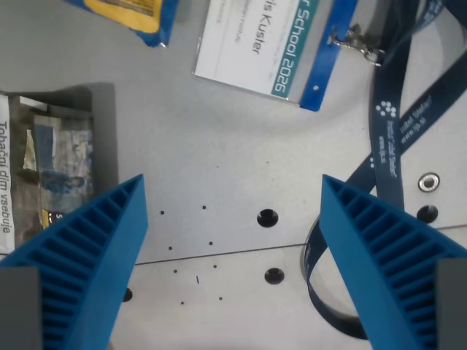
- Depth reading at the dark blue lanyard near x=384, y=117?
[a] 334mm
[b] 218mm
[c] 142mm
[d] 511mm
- a
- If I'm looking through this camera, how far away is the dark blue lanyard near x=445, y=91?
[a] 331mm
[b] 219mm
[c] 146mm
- a
